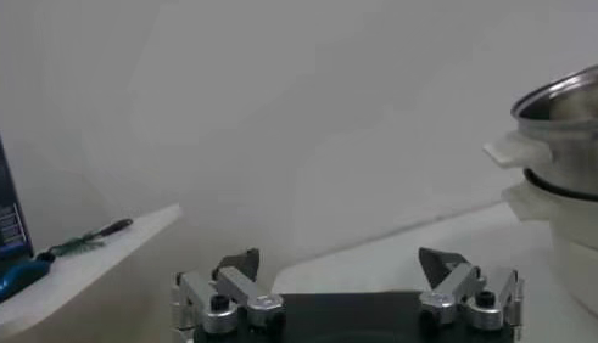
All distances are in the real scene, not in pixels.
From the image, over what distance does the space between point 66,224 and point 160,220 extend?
14.19 inches

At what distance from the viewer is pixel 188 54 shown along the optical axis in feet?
2.48

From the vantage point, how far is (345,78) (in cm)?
72.0

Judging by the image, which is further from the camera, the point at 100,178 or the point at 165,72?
the point at 100,178

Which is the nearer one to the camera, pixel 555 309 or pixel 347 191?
pixel 555 309

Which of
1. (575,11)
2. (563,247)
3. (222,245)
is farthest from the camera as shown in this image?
(222,245)

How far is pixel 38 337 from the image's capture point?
997mm

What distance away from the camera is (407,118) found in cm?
71.9

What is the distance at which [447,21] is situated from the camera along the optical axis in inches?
26.40

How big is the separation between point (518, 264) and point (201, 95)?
0.60 metres

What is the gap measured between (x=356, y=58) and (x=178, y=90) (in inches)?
13.52

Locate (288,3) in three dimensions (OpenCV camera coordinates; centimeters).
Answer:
(-1.9, -30.0, 70.5)

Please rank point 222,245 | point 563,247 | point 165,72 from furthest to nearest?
1. point 222,245
2. point 165,72
3. point 563,247

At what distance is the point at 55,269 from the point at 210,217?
0.30 meters

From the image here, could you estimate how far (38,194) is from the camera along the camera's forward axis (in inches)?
34.93

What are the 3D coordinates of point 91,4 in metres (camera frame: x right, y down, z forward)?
(-0.391, -0.317, 0.765)

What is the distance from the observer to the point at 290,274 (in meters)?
0.76

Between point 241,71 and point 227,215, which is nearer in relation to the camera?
point 241,71

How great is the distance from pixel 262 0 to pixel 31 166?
604 mm

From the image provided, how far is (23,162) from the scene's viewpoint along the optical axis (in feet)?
2.87

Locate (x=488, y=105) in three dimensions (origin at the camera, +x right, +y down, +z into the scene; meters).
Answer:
(0.339, -0.118, 0.692)

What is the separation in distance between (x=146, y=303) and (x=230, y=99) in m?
0.50

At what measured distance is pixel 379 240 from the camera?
761mm
